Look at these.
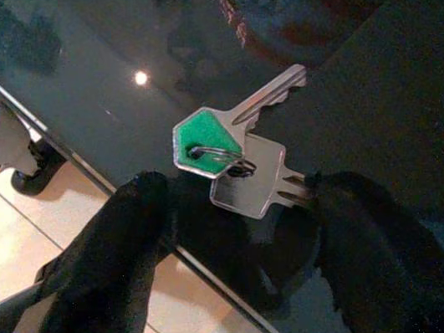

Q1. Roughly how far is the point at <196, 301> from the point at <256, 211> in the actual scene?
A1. 65.9 cm

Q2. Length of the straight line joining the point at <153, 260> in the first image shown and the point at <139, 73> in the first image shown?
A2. 6.7 cm

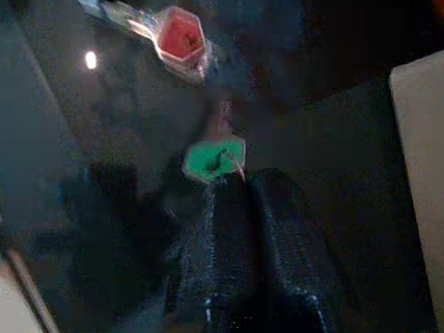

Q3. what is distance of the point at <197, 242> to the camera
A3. 6.6 cm

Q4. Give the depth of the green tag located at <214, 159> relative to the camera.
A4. 11.0 cm

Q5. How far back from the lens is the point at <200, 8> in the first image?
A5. 11.9 cm

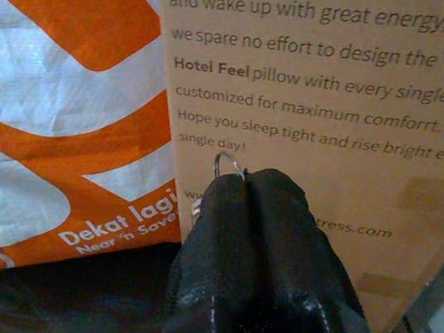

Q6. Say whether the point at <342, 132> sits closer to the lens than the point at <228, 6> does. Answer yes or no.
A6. No

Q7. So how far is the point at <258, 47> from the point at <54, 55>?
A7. 10.8 cm

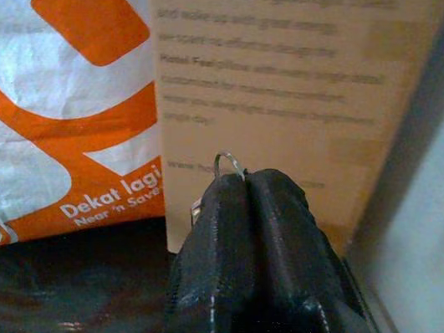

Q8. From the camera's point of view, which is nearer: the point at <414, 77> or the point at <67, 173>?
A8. The point at <414, 77>

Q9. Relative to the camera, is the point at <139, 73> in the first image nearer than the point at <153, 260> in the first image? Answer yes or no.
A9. No

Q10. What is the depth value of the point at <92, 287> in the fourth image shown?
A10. 32.0 cm

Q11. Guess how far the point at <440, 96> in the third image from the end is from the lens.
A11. 14.6 cm

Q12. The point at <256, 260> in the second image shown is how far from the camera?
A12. 6.4 cm

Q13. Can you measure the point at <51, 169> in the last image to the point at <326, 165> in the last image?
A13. 22.2 cm

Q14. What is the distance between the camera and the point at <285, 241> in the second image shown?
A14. 6.4 cm

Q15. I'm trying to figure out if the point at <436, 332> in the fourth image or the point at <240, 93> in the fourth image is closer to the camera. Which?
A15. The point at <240, 93> in the fourth image

